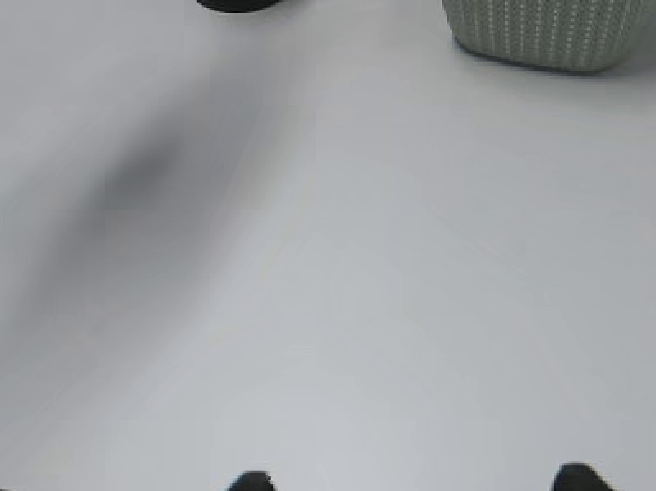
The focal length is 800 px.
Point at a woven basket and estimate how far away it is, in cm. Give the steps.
Position in the image: (549, 33)
Edge pixels: (456, 36), (638, 36)
Size in pixels = 638 - 456 = 182 px
Actual size ≈ 11.5 cm
Distance = focal length × actual size / size in pixels = 800 × 11.5 / 182 = 50.5 cm
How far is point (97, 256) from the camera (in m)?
0.45
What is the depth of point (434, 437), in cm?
37.8
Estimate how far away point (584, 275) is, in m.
0.43
